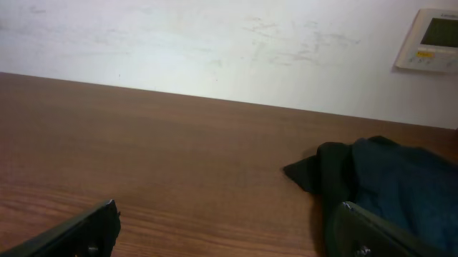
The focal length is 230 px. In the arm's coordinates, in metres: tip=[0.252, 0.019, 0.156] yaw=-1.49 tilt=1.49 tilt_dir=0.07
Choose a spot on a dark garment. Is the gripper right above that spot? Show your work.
Dark garment: at (396, 179)
Spot straight below the gripper: below the image
Error right in the image ≈ 0.233 m
Error up in the image ≈ 0.166 m
Image right, in the arm's axes = (cos(yaw), sin(yaw)) = (cos(-1.49), sin(-1.49)) = (0.081, -0.997)
Image up, in the arm's axes = (-sin(yaw), cos(yaw)) = (0.997, 0.081)
Move = error right * image right + error up * image up = 0.233 * (0.081, -0.997) + 0.166 * (0.997, 0.081) = (0.184, -0.219) m
New position = tip + move = (0.252, 0.019) + (0.184, -0.219) = (0.436, -0.200) m
Distance to move = sqrt(0.184^2 + (-0.219)^2) = 0.286 m
Lined up (within 0.02 m)? 0.286 >= 0.02, so no
